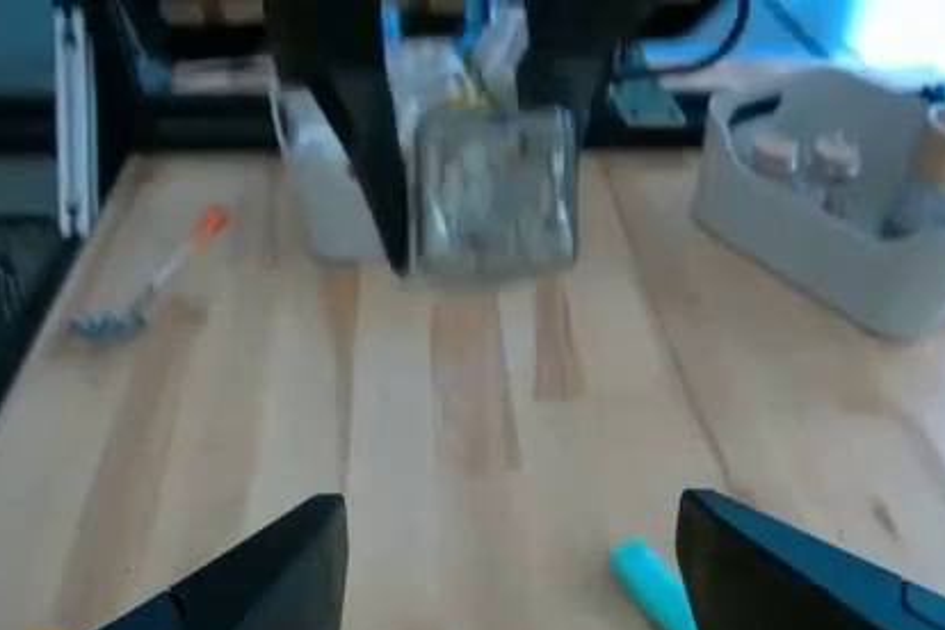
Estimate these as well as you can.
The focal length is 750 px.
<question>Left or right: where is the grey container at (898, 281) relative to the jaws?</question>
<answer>right</answer>
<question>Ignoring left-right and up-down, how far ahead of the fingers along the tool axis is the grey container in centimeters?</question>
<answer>approximately 33.0 cm</answer>
